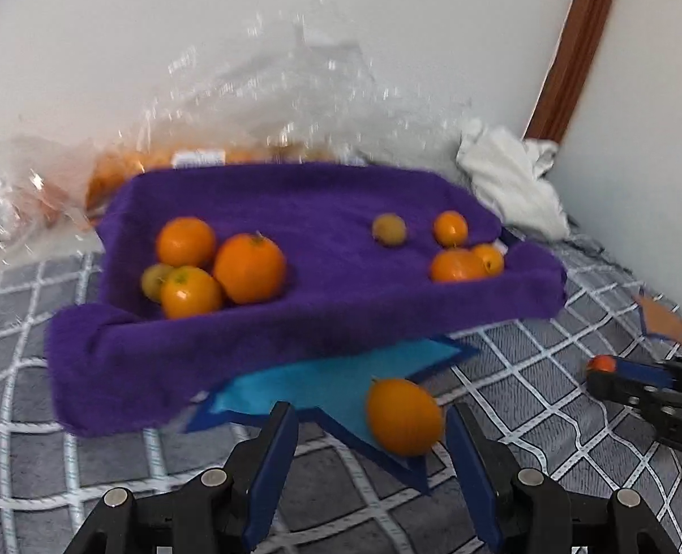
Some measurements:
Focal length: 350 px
- Could you estimate how far pixel (167, 159) is from the camera? Use cm. Roughly is fine. Answer in a sentence.
- Seen from the camera, pixel (167, 159) lies at a depth of 32 centimetres.
- How far away from the viewer does the purple-towelled tray near (287, 336) sit? Use cm. Roughly is fine. Answer in a sentence.
- In camera coordinates, the purple-towelled tray near (287, 336) has a depth of 16 centimetres.
- If I'm looking through this camera, how far away is the blue star near (320, 381)? Use cm. Roughly is fine. Answer in a sentence.
- The camera sees the blue star near (320, 381) at a depth of 17 centimetres.
- Tell me if pixel (394, 146) is farther away than the loose orange near (404, 416). True or false?
- True.
